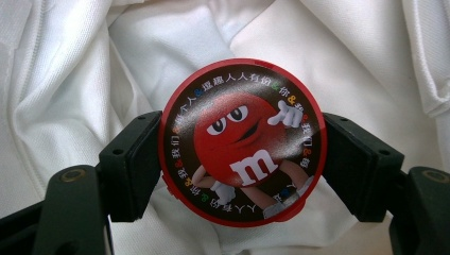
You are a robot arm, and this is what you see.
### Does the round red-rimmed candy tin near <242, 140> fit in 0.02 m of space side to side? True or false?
False.

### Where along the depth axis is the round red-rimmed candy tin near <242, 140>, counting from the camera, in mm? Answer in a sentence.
The range from the camera to the round red-rimmed candy tin near <242, 140> is 75 mm.

